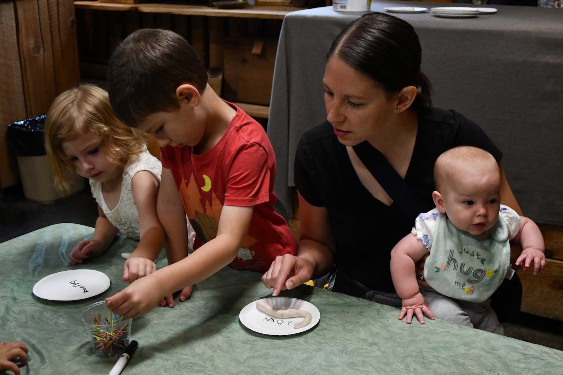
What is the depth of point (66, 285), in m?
1.281
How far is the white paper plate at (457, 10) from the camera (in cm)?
215.8
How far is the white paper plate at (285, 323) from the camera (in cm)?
110.5
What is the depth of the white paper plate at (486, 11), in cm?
226.8
